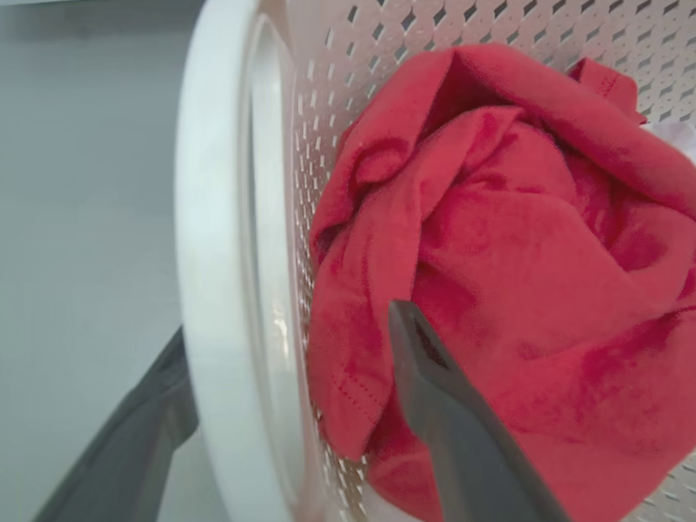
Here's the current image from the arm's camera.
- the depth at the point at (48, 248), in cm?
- roughly 24.5 cm
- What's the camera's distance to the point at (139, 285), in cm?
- roughly 25.0 cm
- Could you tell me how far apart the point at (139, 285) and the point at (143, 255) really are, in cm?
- roughly 1.9 cm
